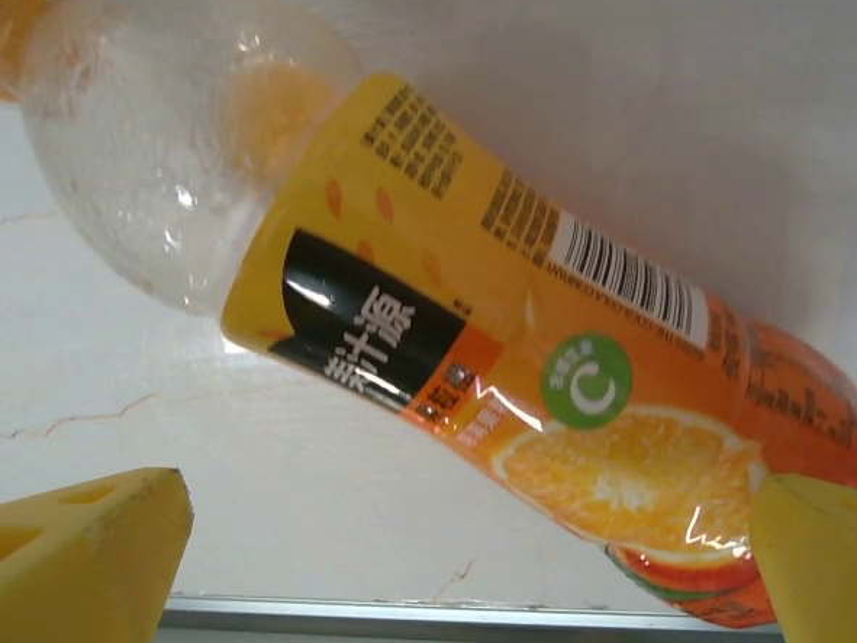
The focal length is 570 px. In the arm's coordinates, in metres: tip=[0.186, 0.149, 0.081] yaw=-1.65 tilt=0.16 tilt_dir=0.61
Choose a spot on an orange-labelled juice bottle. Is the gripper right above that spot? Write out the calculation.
Orange-labelled juice bottle: pixel (551, 367)
Going straight down, the gripper lands at: (475, 453)
Error right in the picture ≈ 0.013 m
Error up in the picture ≈ 0.019 m
Picture right, in the arm's axes = (cos(yaw), sin(yaw)) = (cos(-1.65), sin(-1.65)) = (-0.079, -0.997)
Picture up, in the arm's axes = (-sin(yaw), cos(yaw)) = (0.997, -0.079)
Move = error right × picture right + error up × picture up = 0.013 × (-0.079, -0.997) + 0.019 × (0.997, -0.079) = (0.018, -0.014) m
Target = tip + move = (0.186, 0.149) + (0.018, -0.014) = (0.204, 0.135) m
Length of the move = √(0.018² + (-0.014)²) = 0.023 m
Lined up (within 0.02 m)? 0.023 ≥ 0.02, so no
